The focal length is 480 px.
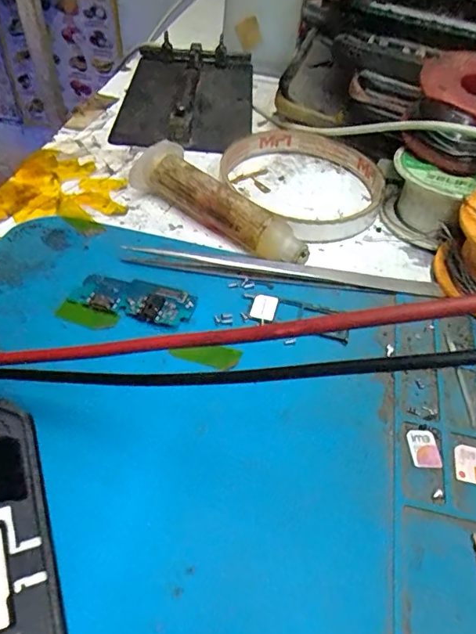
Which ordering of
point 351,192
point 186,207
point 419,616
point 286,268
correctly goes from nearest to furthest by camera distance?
point 419,616, point 286,268, point 186,207, point 351,192

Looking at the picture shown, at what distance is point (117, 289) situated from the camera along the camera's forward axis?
7.22 inches

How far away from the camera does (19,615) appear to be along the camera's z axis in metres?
0.101

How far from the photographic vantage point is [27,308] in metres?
0.177

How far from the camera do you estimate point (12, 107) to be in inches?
57.90

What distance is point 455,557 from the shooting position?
0.423 ft

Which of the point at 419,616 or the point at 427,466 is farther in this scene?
the point at 427,466

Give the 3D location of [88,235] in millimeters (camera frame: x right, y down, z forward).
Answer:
(-65, -35, 206)

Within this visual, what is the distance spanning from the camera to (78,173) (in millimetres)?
243

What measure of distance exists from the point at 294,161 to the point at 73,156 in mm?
120

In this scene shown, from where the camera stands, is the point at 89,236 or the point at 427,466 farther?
the point at 89,236

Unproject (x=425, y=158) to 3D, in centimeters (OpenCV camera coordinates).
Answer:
(8.6, -7.3, 22.0)

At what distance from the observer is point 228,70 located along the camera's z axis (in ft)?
1.080

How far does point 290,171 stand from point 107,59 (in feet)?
4.273

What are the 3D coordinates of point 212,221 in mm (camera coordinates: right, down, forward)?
(-11, -43, 212)

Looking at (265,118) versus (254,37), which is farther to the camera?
(254,37)

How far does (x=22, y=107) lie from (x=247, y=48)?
138.3 centimetres

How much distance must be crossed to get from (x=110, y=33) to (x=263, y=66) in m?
1.164

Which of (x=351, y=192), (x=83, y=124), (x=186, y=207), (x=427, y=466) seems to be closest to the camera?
(x=427, y=466)

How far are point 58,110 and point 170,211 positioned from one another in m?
0.934

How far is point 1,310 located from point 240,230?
9.9 cm

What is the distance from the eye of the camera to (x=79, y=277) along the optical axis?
0.190m

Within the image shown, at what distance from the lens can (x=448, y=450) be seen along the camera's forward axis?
0.150 metres
